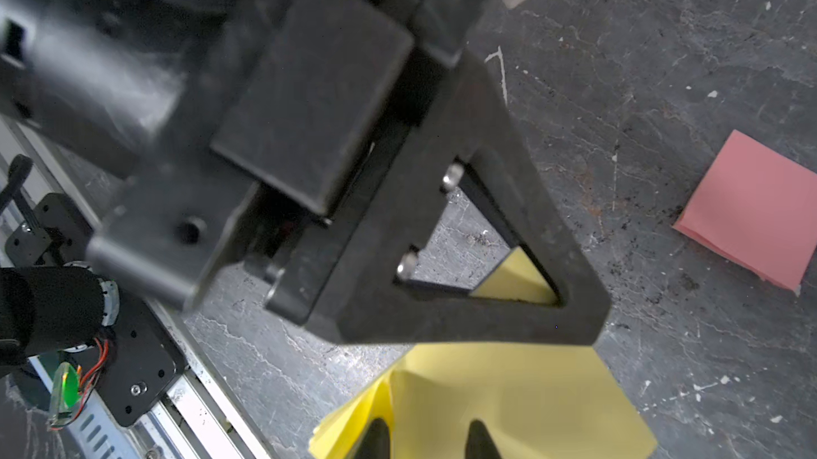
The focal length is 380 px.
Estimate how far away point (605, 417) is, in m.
0.117
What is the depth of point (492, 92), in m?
0.088
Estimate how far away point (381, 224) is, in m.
0.079
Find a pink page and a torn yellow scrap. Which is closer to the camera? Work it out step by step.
Pink page: at (762, 205), depth ≈ 25.6 cm
Torn yellow scrap: at (572, 436), depth ≈ 11.4 cm
Compare the depths: 11.4 < 25.6
Closer to the camera: torn yellow scrap
